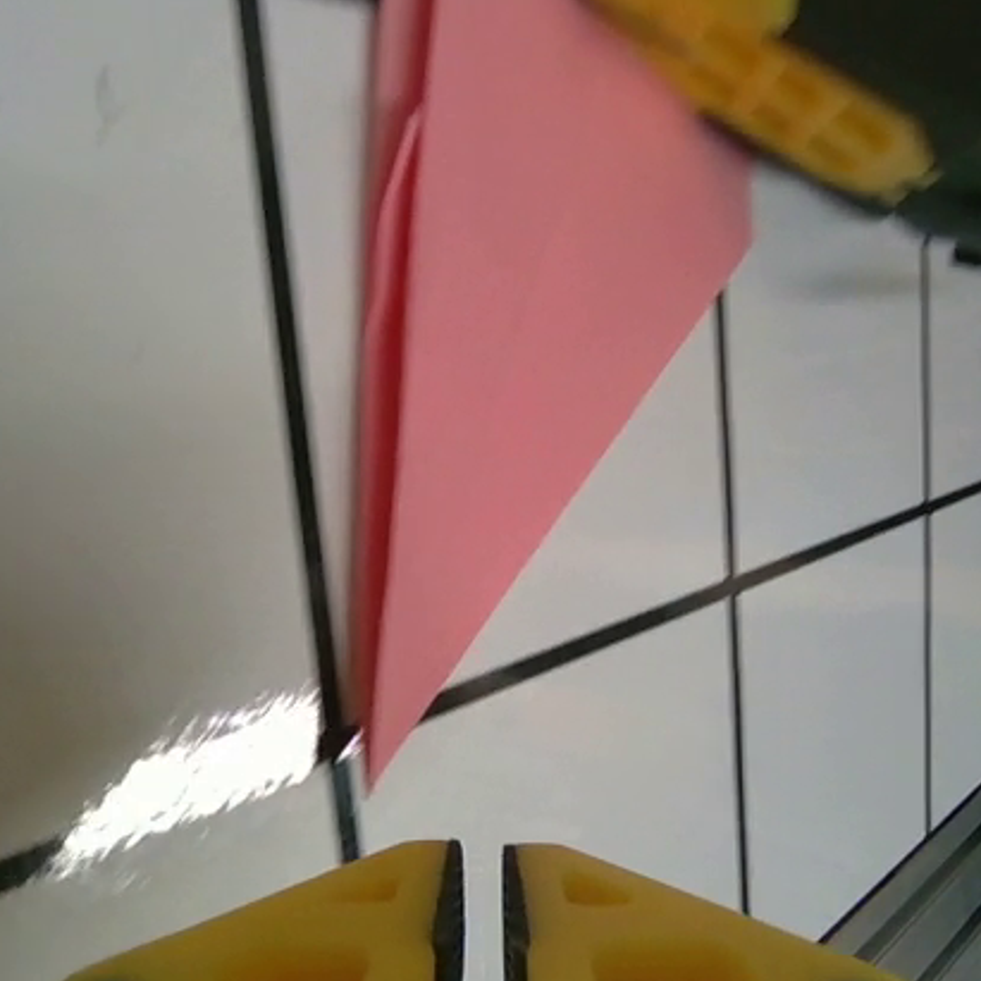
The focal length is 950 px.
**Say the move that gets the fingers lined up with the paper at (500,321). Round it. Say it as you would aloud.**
Zero centimetres right, four centimetres up

